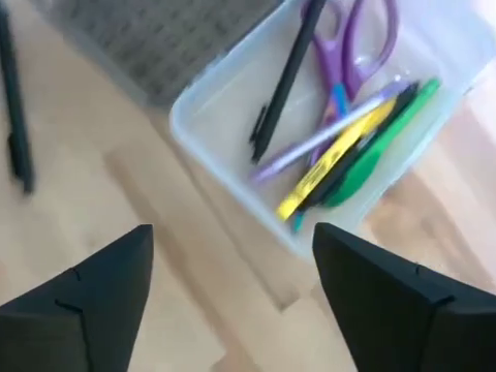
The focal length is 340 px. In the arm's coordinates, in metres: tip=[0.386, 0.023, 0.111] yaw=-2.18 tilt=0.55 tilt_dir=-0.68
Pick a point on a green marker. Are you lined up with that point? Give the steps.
Green marker: at (363, 173)
Going straight down, the gripper lands at: (219, 248)
Error right in the image ~ 0.100 m
Error up in the image ~ 0.052 m
Image right, in the arm's axes = (cos(yaw), sin(yaw)) = (cos(-2.18), sin(-2.18)) = (-0.572, -0.820)
Image up, in the arm's axes = (-sin(yaw), cos(yaw)) = (0.820, -0.572)
Move = error right * image right + error up * image up = 0.100 * (-0.572, -0.820) + 0.052 * (0.820, -0.572) = (-0.015, -0.112) m
Target = tip + move = (0.386, 0.023) + (-0.015, -0.112) = (0.371, -0.089) m
Length of the move = sqrt((-0.015)**2 + (-0.112)**2) = 0.113 m
Lined up (within 0.02 m)? 0.113 >= 0.02, so no
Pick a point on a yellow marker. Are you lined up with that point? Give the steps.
Yellow marker: at (336, 155)
Going straight down, the gripper lands at: (219, 248)
Error right in the image ~ 0.079 m
Error up in the image ~ 0.062 m
Image right, in the arm's axes = (cos(yaw), sin(yaw)) = (cos(-2.18), sin(-2.18)) = (-0.572, -0.820)
Image up, in the arm's axes = (-sin(yaw), cos(yaw)) = (0.820, -0.572)
Move = error right * image right + error up * image up = 0.079 * (-0.572, -0.820) + 0.062 * (0.820, -0.572) = (0.006, -0.100) m
Target = tip + move = (0.386, 0.023) + (0.006, -0.100) = (0.392, -0.077) m
Length of the move = sqrt(0.006**2 + (-0.100)**2) = 0.100 m
Lined up (within 0.02 m)? 0.100 >= 0.02, so no
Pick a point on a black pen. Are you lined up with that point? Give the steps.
Black pen: at (286, 72)
Going straight down, the gripper lands at: (219, 248)
Error right in the image ~ 0.047 m
Error up in the image ~ 0.122 m
Image right, in the arm's axes = (cos(yaw), sin(yaw)) = (cos(-2.18), sin(-2.18)) = (-0.572, -0.820)
Image up, in the arm's axes = (-sin(yaw), cos(yaw)) = (0.820, -0.572)
Move = error right * image right + error up * image up = 0.047 * (-0.572, -0.820) + 0.122 * (0.820, -0.572) = (0.073, -0.108) m
Target = tip + move = (0.386, 0.023) + (0.073, -0.108) = (0.459, -0.085) m
Length of the move = sqrt(0.073**2 + (-0.108)**2) = 0.130 m
Lined up (within 0.02 m)? 0.130 >= 0.02, so no
